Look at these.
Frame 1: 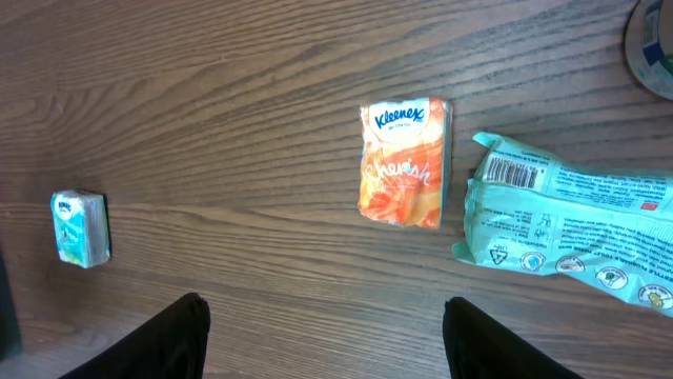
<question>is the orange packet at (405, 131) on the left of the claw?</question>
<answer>no</answer>
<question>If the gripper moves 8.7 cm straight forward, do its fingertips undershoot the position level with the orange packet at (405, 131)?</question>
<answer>yes</answer>
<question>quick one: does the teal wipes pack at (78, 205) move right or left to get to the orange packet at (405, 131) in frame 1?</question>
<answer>right</answer>
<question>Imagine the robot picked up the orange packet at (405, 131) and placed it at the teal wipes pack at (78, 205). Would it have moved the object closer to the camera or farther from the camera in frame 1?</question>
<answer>farther</answer>
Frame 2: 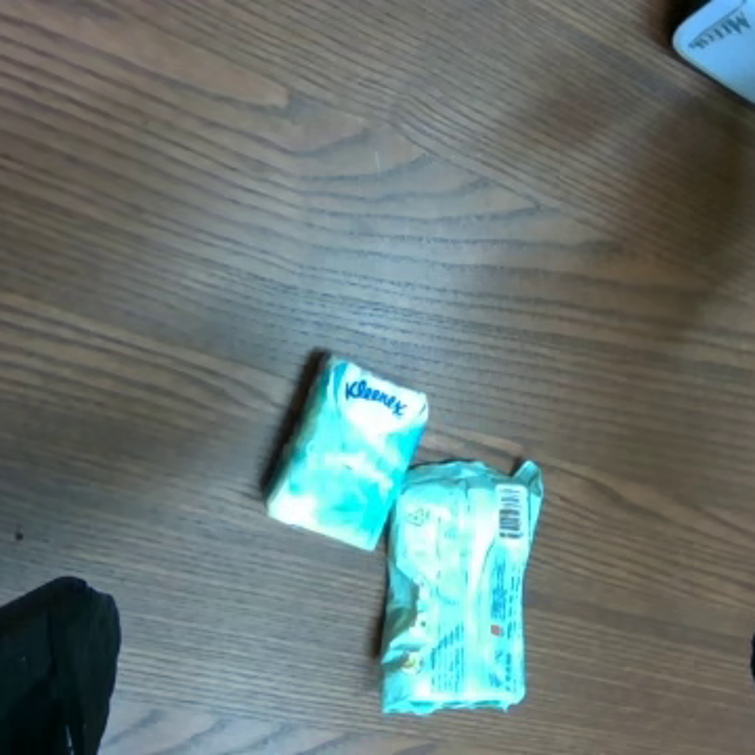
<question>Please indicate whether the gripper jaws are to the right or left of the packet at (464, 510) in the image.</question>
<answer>left</answer>
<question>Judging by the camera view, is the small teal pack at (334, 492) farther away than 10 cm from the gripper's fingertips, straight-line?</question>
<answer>yes</answer>
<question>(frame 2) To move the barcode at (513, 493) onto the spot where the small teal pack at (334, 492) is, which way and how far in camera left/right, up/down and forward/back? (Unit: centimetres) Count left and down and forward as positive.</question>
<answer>[8.2, -0.7, -3.6]</answer>
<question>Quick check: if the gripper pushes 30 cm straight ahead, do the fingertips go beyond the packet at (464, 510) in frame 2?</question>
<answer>yes</answer>
